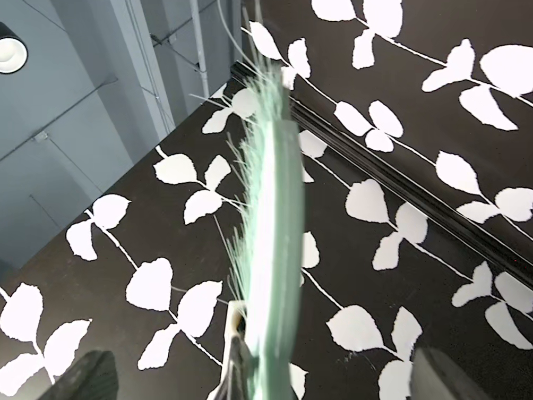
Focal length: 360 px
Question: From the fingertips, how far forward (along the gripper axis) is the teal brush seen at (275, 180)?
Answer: ~3 cm

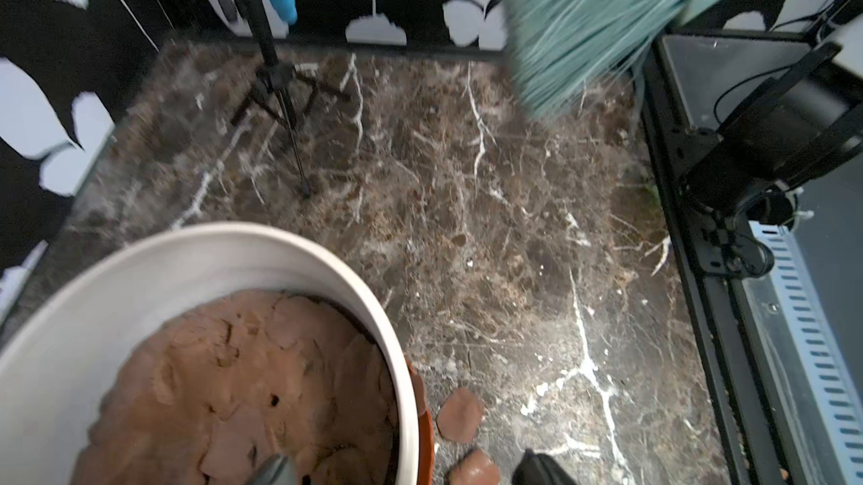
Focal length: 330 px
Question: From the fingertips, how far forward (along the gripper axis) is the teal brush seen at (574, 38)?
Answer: ~8 cm

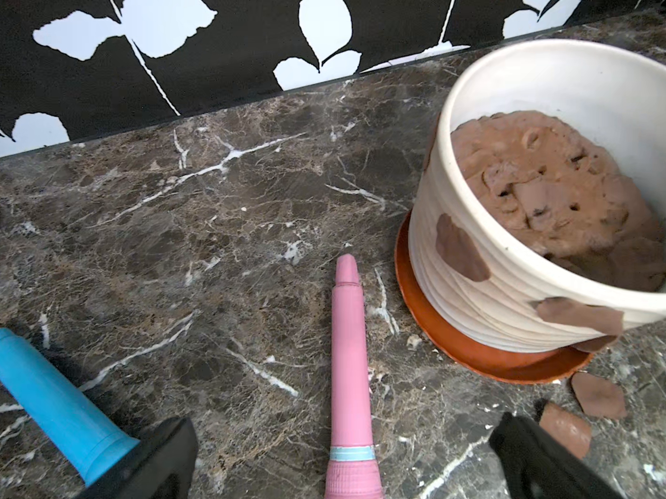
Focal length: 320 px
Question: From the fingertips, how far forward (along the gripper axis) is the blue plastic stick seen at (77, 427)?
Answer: ~11 cm

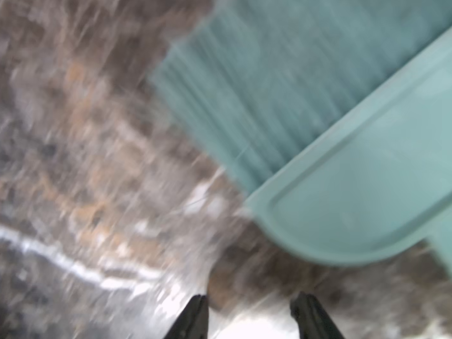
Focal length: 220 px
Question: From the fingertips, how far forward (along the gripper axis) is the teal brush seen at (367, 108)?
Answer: ~3 cm

